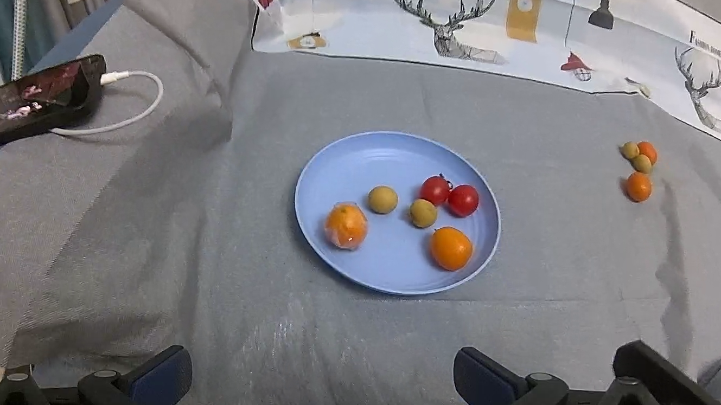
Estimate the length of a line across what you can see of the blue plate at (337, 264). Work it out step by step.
True size ≈ 19.5 cm
Edges: (297, 180), (497, 247)
Size in pixels = √((497 - 297)² + (247 - 180)²) = 211 px
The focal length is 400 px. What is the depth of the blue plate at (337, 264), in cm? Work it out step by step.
Depth = focal length × true size / size in pixels = 400 × 19.5 / 211 = 37.0 cm
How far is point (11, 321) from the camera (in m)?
0.172
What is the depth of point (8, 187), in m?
0.200
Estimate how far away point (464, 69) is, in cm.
54.2
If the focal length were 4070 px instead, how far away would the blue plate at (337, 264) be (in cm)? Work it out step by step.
Depth = focal length × true size / size in pixels = 4070 × 19.5 / 211 = 376.1 cm
